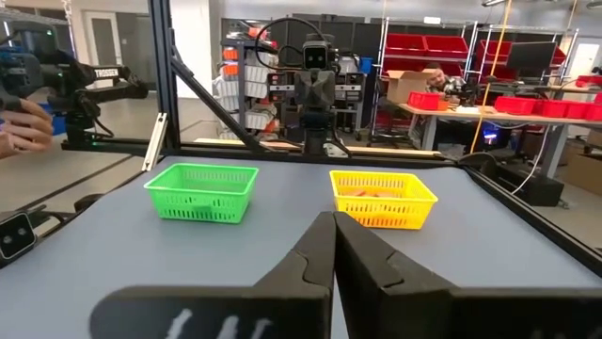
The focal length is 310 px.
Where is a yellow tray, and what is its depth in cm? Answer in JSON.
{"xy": [400, 212], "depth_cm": 44.4}
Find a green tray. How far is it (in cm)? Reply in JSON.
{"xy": [199, 192], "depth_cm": 42.7}
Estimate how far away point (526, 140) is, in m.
3.401
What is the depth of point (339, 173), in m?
0.530
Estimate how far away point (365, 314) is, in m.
0.068
